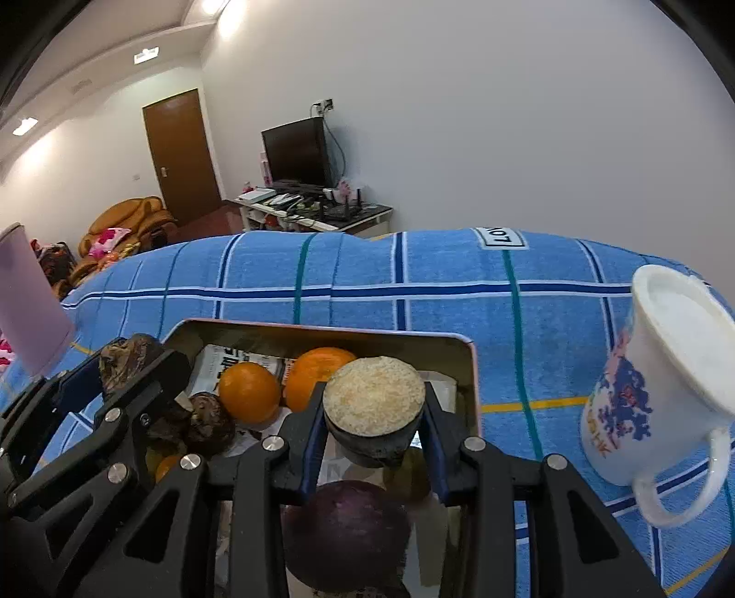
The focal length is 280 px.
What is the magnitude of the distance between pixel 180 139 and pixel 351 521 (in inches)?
184.43

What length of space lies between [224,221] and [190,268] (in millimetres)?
3652

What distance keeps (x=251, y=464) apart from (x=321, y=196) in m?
1.659

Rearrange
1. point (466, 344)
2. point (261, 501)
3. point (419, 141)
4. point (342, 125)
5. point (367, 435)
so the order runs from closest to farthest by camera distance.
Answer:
point (261, 501) < point (367, 435) < point (466, 344) < point (419, 141) < point (342, 125)

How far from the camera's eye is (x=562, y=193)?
74.9 centimetres

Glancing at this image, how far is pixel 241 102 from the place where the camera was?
6.556ft

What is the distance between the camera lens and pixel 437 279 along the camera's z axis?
0.604 feet

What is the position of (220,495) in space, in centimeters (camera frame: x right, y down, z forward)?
(-4.4, 5.2, 6.2)

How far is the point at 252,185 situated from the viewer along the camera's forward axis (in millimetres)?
2673

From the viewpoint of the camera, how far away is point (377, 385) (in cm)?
9.9

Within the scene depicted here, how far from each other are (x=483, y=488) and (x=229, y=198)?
446.9 centimetres

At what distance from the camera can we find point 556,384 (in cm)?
15.7

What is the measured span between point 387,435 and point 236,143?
11.543 ft

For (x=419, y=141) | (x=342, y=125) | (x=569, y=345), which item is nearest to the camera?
(x=569, y=345)

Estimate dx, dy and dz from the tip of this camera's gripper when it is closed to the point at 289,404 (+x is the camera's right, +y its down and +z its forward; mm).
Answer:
(-47, 12, 20)

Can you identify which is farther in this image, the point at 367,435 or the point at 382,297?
the point at 382,297

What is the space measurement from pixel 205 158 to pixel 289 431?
4643 millimetres

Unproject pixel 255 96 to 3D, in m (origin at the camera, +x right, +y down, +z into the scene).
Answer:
(-1.022, -1.959, 1.781)

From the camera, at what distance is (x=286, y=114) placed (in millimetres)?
1635

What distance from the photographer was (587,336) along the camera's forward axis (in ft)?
0.512

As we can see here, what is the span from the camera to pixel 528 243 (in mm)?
183

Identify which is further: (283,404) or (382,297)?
(382,297)

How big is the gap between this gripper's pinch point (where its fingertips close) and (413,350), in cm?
3.9

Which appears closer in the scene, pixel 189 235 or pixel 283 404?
pixel 283 404

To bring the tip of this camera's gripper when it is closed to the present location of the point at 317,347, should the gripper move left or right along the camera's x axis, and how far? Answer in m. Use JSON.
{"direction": "left", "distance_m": 0.033}

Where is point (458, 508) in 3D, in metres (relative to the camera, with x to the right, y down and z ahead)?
(0.043, 0.094, 0.111)

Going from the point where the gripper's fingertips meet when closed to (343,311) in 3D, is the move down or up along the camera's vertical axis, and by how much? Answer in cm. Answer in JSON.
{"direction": "up", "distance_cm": 4.1}
